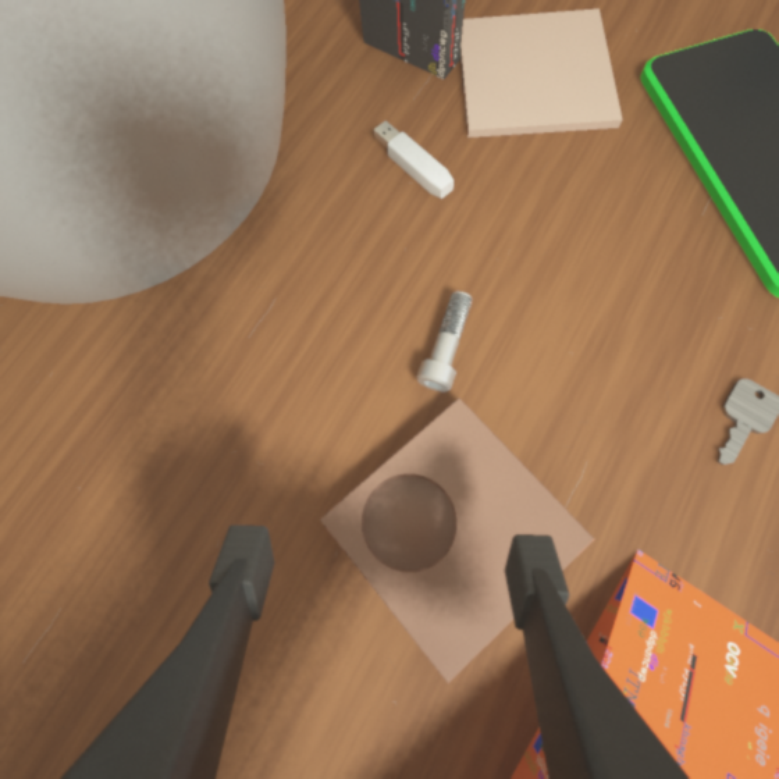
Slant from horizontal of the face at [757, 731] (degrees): 25°
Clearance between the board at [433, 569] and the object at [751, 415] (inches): 2.5 inches
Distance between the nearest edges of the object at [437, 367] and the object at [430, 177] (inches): 2.2 inches
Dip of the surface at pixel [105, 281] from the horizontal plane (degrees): 73°
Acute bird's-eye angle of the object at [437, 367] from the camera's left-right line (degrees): 71°
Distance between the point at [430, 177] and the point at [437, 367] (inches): 3.9 inches
